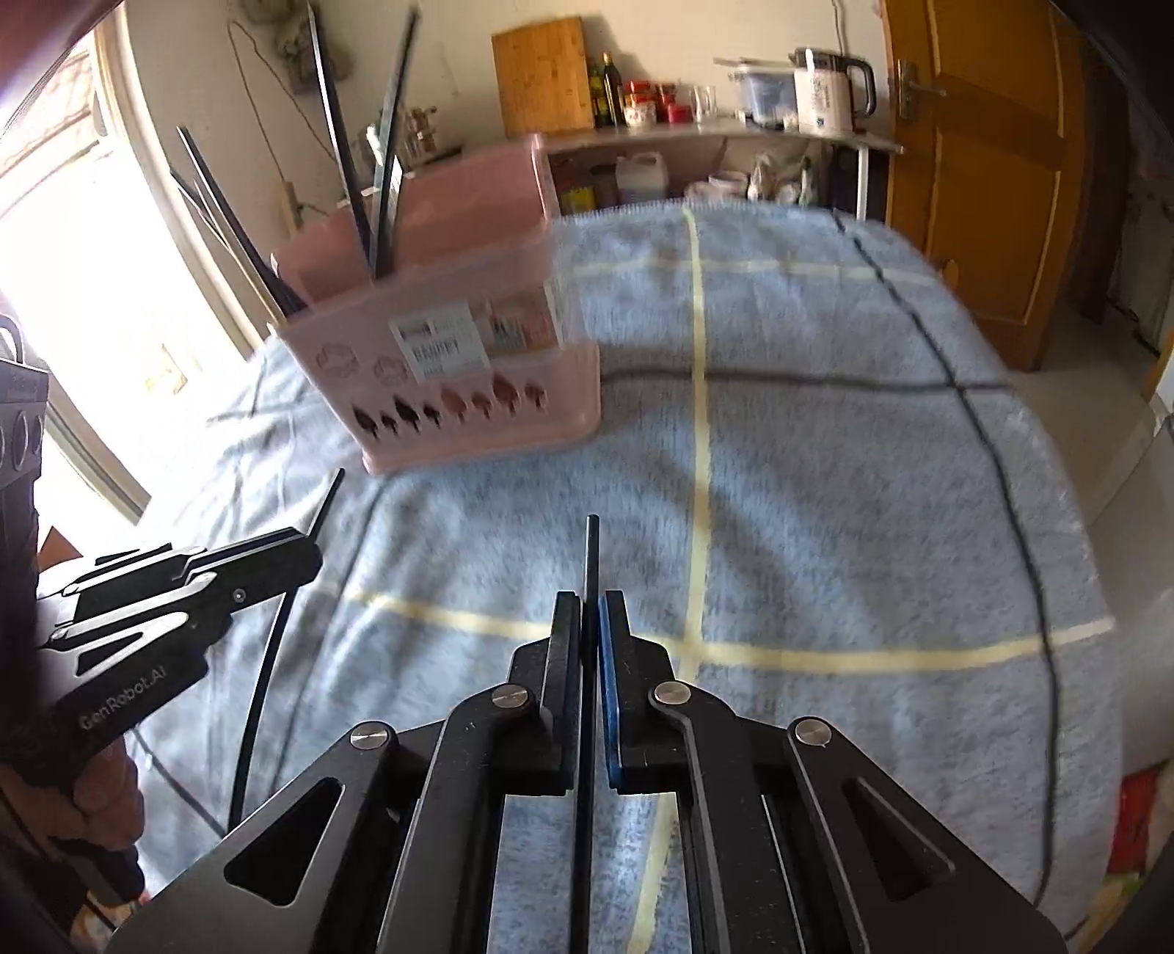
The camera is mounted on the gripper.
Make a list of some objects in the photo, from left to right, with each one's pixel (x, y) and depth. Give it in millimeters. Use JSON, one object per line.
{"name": "pink plastic basket", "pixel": [473, 234], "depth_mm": 183}
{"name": "white plastic jug", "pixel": [643, 177], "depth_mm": 1153}

